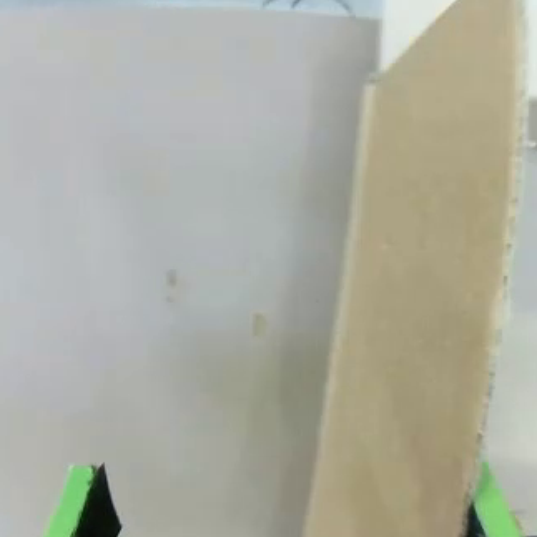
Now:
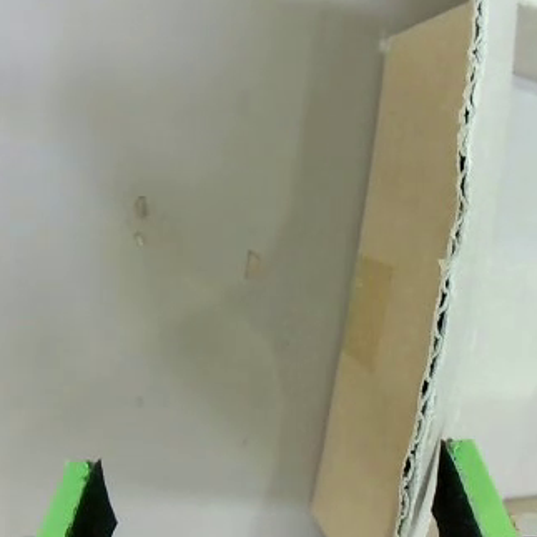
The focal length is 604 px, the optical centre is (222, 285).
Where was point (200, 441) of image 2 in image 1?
[215, 468]
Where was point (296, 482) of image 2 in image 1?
[298, 517]
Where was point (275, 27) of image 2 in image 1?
[274, 131]
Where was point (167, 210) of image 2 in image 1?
[190, 280]
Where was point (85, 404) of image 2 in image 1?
[128, 427]
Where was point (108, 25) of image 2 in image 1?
[148, 140]
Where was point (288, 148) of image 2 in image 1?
[286, 230]
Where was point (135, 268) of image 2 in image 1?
[166, 324]
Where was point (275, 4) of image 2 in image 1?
[274, 111]
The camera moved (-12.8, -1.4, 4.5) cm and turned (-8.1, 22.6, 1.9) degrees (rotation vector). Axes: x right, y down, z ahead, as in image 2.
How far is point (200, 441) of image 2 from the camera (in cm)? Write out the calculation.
Same point in image 1: (215, 468)
Lens distortion: too large to triangulate
Depth ≈ 29.1 cm
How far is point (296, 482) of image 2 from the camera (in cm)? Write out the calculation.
Same point in image 1: (298, 517)
Lens distortion: too large to triangulate
Depth ≈ 30.5 cm
